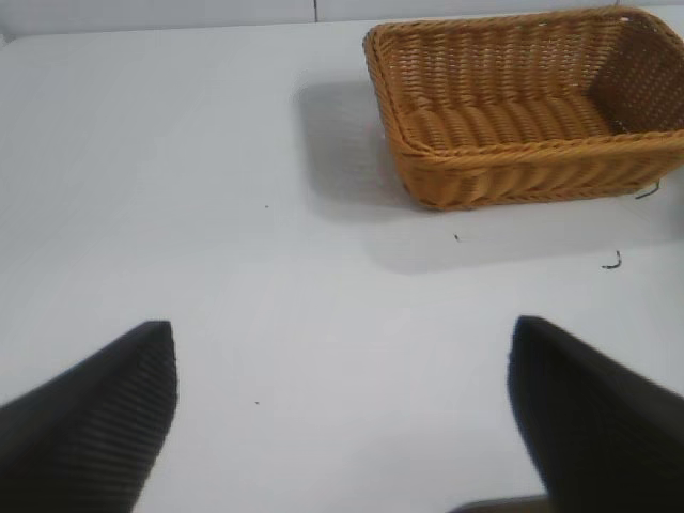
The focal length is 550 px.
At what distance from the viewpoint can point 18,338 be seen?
1.267 ft

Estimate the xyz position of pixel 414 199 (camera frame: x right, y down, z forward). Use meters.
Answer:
(0.056, -0.037, 0.471)

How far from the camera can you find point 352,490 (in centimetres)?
33.2

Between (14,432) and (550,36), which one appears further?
(550,36)

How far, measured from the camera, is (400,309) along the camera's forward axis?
1.332 ft

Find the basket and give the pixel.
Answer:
(426, 143)

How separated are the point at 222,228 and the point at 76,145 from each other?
176mm

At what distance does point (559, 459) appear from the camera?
4.03 inches

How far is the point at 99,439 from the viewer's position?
8.9cm

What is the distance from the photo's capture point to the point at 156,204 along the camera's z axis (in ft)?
1.524

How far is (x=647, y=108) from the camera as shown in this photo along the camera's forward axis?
1.621 ft

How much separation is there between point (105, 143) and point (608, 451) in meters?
0.517

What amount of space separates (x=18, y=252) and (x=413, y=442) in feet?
1.079

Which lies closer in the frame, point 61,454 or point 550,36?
point 61,454

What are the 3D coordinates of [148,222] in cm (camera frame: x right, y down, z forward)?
(-16.4, -1.6, 45.2)

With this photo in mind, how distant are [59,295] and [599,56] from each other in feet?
1.697

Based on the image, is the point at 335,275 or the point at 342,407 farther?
the point at 335,275

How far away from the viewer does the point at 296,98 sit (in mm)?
566
